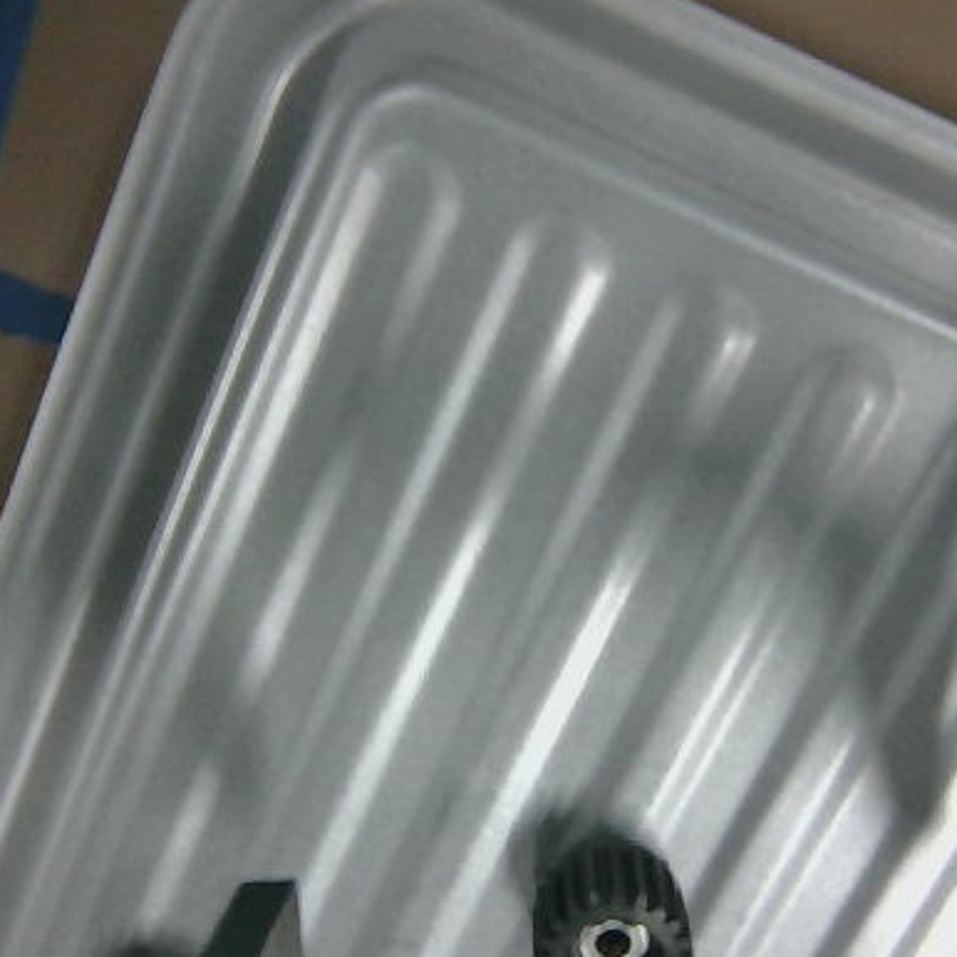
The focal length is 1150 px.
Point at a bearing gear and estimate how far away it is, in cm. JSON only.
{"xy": [613, 943], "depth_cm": 16.1}
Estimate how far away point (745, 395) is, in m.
0.148
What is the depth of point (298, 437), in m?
0.152
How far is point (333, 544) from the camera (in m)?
0.155
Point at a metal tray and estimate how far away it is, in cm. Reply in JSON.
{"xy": [581, 412], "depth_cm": 15.0}
